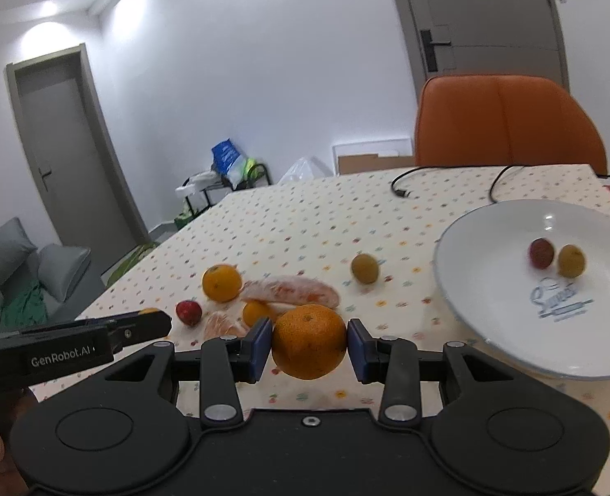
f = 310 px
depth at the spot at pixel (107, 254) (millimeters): 2366
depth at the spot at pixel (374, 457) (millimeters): 44
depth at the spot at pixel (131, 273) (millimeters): 412
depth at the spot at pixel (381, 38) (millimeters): 1301
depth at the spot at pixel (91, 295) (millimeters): 1324
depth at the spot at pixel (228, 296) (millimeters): 286
